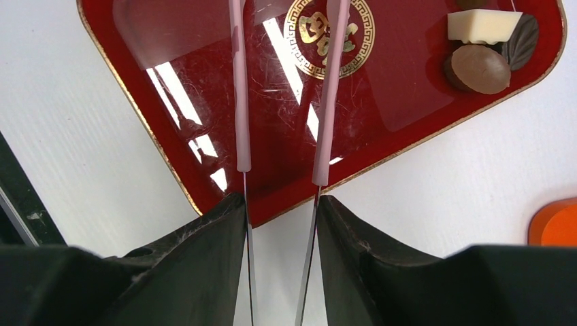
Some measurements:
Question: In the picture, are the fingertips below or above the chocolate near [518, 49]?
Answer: below

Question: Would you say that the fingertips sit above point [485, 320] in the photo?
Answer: yes

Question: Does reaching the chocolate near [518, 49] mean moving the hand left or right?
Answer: right

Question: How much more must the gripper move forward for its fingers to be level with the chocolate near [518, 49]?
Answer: 7.7 cm

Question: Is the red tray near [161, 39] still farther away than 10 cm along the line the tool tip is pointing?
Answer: no

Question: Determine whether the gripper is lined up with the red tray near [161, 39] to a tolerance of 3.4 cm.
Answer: no

